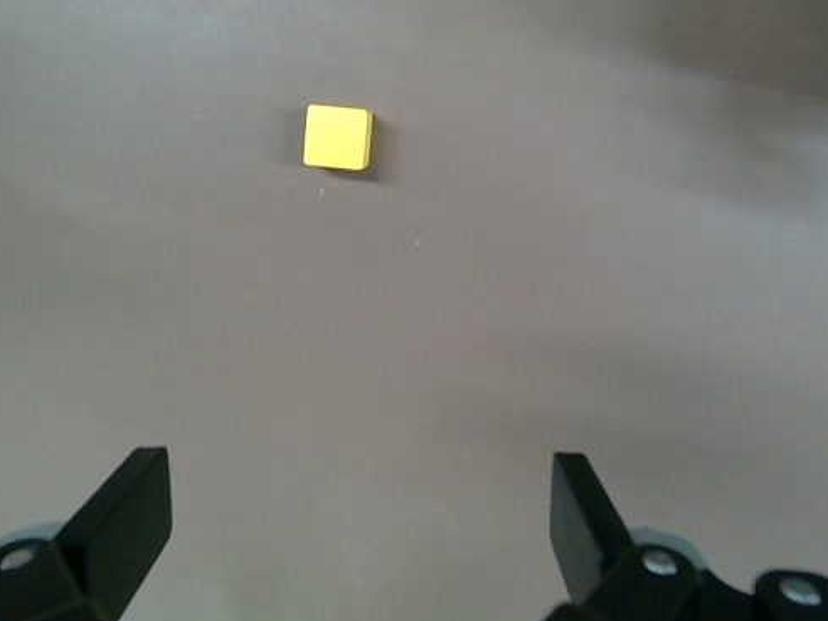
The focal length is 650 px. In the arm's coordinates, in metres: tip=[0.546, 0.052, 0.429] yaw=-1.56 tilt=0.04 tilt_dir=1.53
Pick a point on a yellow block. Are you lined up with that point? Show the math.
Yellow block: at (335, 128)
Where the gripper would land: (413, 242)
Gap right in the image ≈ -0.060 m
Gap up in the image ≈ 0.102 m
Image right, in the arm's axes = (cos(yaw), sin(yaw)) = (cos(-1.56), sin(-1.56)) = (0.011, -1.000)
Image up, in the arm's axes = (-sin(yaw), cos(yaw)) = (1.000, 0.011)
Move = gap right × image right + gap up × image up = -0.060 × (0.011, -1.000) + 0.102 × (1.000, 0.011) = (0.101, 0.061) m
Target = tip + move = (0.546, 0.052) + (0.101, 0.061) = (0.647, 0.113) m
Distance to move = √(0.101² + 0.061²) = 0.118 m
Lined up (within 0.02 m)? 0.118 ≥ 0.02, so no
